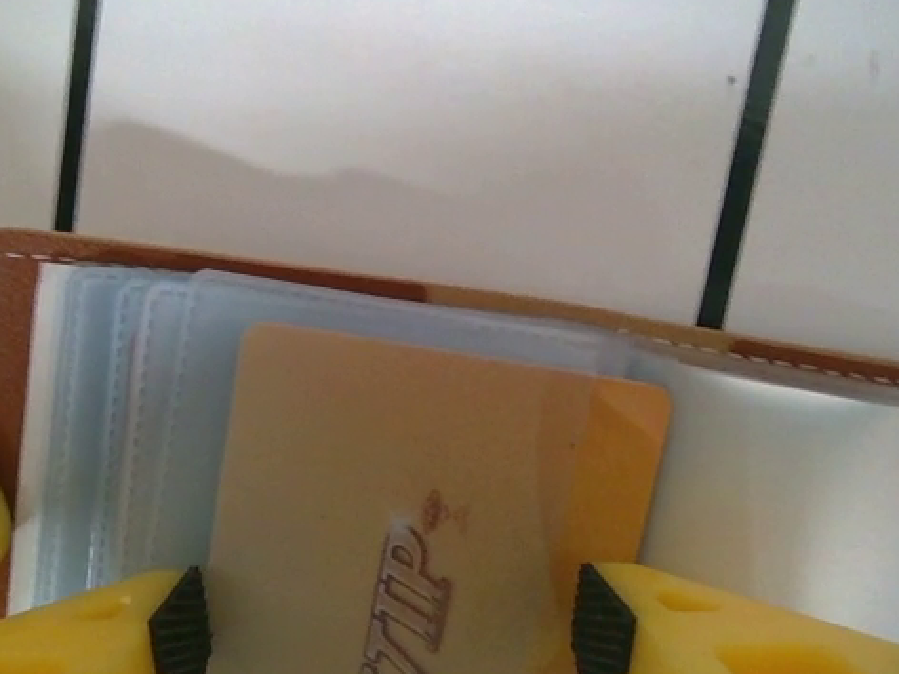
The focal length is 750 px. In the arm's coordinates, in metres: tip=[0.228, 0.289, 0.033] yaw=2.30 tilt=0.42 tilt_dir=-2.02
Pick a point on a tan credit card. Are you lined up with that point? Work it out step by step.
Tan credit card: at (418, 497)
Spot straight below the gripper: (389, 607)
Error right in the image ≈ 0.003 m
Error up in the image ≈ 0.014 m
Image right, in the arm's axes = (cos(yaw), sin(yaw)) = (cos(2.30), sin(2.30)) = (-0.666, 0.746)
Image up, in the arm's axes = (-sin(yaw), cos(yaw)) = (-0.746, -0.666)
Move = error right × image right + error up × image up = 0.003 × (-0.666, 0.746) + 0.014 × (-0.746, -0.666) = (-0.012, -0.007) m
New position = tip + move = (0.228, 0.289) + (-0.012, -0.007) = (0.216, 0.282) m
Distance to move = √((-0.012)² + (-0.007)²) = 0.014 m
Lined up (within 0.02 m)? 0.014 < 0.02, so yes
